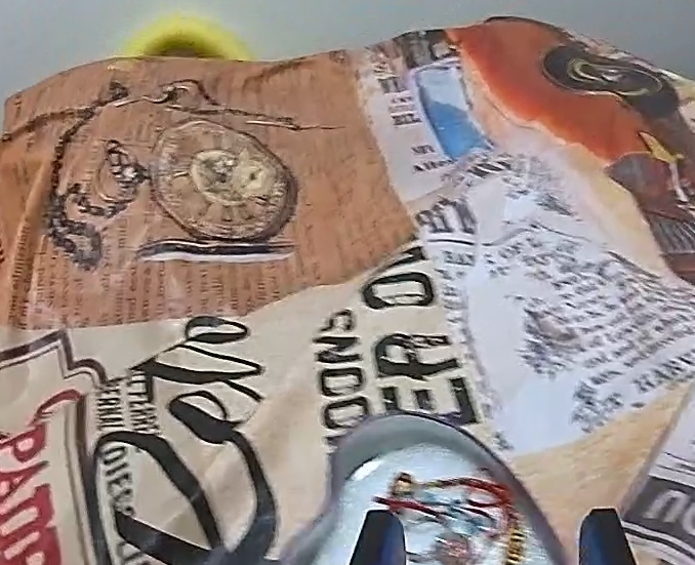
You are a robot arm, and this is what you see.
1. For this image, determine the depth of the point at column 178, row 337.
43.6cm
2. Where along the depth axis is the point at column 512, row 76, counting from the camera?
66.4cm
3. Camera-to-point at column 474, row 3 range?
134.5cm
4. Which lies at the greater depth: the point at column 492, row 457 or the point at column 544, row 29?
the point at column 544, row 29
